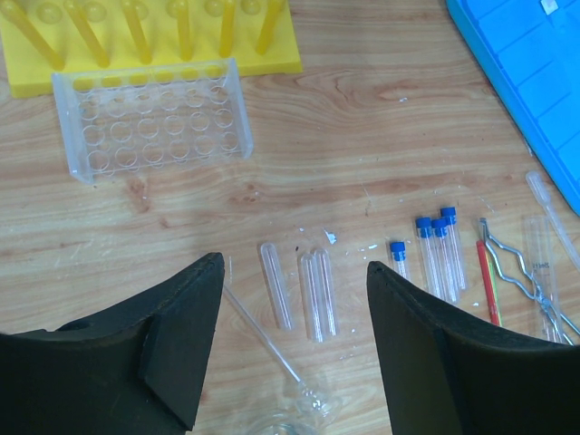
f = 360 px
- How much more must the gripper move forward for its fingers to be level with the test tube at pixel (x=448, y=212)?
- 15.0 centimetres
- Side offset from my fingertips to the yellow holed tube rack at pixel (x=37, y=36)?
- 17.3 centimetres to the left
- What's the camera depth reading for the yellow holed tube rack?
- 23.1 centimetres
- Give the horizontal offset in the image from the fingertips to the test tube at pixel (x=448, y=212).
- 14.7 centimetres to the right
